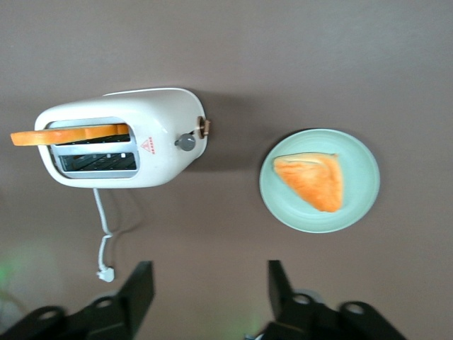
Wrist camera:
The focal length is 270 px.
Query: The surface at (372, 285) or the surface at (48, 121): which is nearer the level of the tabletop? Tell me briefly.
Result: The surface at (372, 285) is lower.
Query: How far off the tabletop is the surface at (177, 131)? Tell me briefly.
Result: It's 0.136 meters up.
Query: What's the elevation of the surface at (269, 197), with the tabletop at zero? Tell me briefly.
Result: Its height is 0.016 meters.
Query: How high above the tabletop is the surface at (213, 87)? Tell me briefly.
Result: It's 0.000 meters up.
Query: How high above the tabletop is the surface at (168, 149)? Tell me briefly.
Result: Its height is 0.157 meters.
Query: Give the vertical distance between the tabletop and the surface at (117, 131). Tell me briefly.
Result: Its height is 0.149 meters.
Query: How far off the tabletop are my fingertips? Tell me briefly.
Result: The drop is 0.365 meters.
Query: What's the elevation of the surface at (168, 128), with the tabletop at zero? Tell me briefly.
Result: It's 0.150 meters up.
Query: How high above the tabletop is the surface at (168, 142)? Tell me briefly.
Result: Its height is 0.156 meters.
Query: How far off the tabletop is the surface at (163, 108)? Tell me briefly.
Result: It's 0.138 meters up.
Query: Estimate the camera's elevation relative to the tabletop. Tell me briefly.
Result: It's 0.486 meters up.
